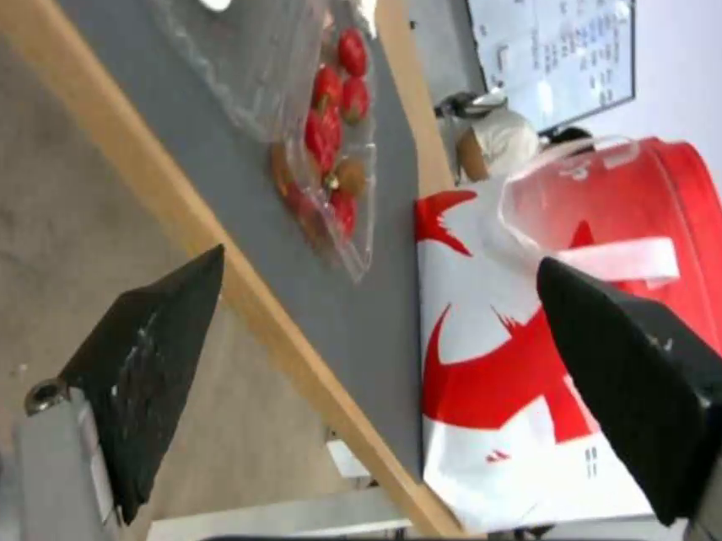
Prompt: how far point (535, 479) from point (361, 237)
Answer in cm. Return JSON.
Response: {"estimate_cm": 25.4}

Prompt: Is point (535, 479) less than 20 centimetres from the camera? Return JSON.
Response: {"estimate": false}

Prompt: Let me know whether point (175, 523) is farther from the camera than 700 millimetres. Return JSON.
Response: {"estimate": true}

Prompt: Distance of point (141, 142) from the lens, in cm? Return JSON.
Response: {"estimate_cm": 16.5}

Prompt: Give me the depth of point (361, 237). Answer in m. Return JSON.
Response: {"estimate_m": 0.289}

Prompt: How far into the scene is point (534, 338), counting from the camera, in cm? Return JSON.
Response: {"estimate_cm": 37.0}

